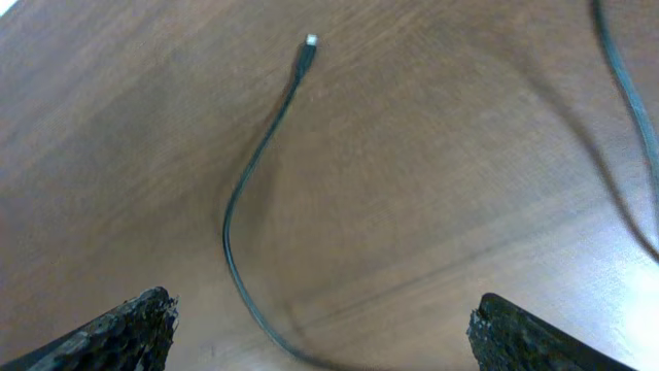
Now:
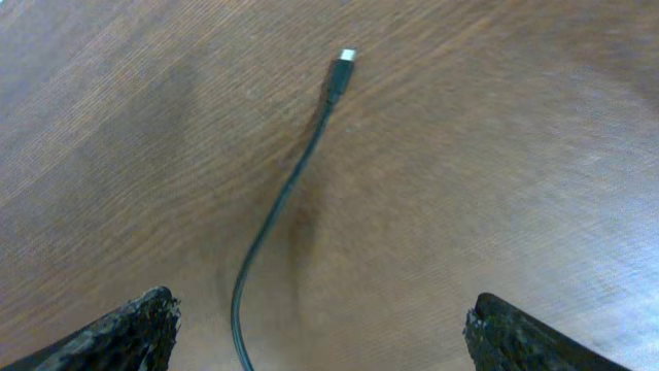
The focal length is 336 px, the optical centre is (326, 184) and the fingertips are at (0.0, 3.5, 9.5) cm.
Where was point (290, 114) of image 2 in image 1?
[268, 86]
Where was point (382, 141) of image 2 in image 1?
[337, 107]
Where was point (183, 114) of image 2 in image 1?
[184, 87]
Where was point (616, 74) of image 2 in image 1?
[501, 55]
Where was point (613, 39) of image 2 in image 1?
[499, 30]
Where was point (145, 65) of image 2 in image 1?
[153, 48]
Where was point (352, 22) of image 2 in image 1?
[313, 14]
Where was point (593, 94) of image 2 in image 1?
[486, 69]
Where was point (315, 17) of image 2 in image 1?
[286, 10]
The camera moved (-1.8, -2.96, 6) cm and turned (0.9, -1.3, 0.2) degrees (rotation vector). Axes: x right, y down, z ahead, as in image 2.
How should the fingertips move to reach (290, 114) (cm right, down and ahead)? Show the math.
In image 1: (268, 86)
Lens distortion: small
With the camera's turn undone = (268, 86) rotated by (-0.9, 1.3, -0.2) degrees = (276, 92)
Shift in y = 92 - 114 = -22 px
Pixels from centre = 92 - 184 = -92 px
Depth = (focal length * move down - pixels from centre * move ahead) / shift = (336 * (-2.96) - (-92) * 6) / (-22) = (-994.56 - (-552)) / (-22) = -442.56 / (-22) = 20.1 cm
Right of the camera = (x - centre x) * depth / focal length = (290 - 326) * 20.1 / 336 = -2.2 cm
Down from the camera = (y - centre y) * depth / focal length = (114 - 184) * 20.1 / 336 = -4.2 cm
Offset = (right, down, depth) - fingertips = (-2.2, -4.2, 20.1) - (0.0, 3.5, 9.5) = (-2.2, -7.7, 10.6) cm
If I closed now, would that point be between the fingertips? no
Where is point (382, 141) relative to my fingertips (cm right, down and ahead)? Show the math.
In image 1: (337, 107)
Lens distortion: small
With the camera's turn undone = (337, 107) rotated by (-0.9, 1.3, -0.2) degrees = (344, 112)
Shift in x = 344 - 382 = -38 px
Pixels from centre = 344 - 326 = 18 px
Depth = (focal length * move right - pixels from centre * move ahead) / shift = (336 * (-1.8) - 18 * 6) / (-38) = (-604.8 - 108) / (-38) = -712.8 / (-38) = 18.8 cm
Right of the camera = (x - centre x) * depth / focal length = (382 - 326) * 18.8 / 336 = 3.1 cm
Down from the camera = (y - centre y) * depth / focal length = (141 - 184) * 18.8 / 336 = -2.4 cm
Offset = (right, down, depth) - fingertips = (3.1, -2.4, 18.8) - (0.0, 3.5, 9.5) = (3.1, -5.9, 9.3) cm
If I closed now, would that point be between the fingertips? no
